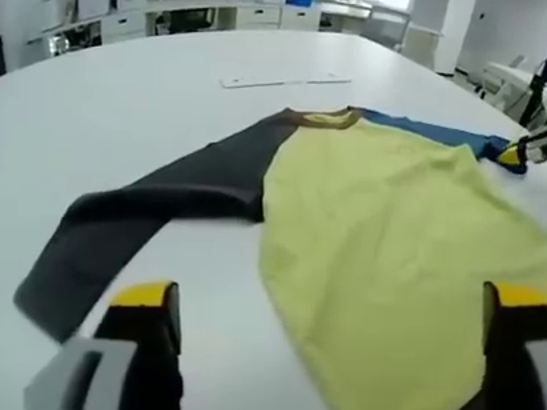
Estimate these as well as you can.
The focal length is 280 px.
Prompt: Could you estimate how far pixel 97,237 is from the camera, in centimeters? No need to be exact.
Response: 24cm.

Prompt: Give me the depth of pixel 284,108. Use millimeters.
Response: 455mm.

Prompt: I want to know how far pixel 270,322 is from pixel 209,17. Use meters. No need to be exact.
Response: 3.51m.

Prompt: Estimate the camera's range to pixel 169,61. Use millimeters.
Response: 620mm.

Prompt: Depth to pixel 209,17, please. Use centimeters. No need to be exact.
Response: 276cm.

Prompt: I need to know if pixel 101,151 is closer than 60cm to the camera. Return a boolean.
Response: True

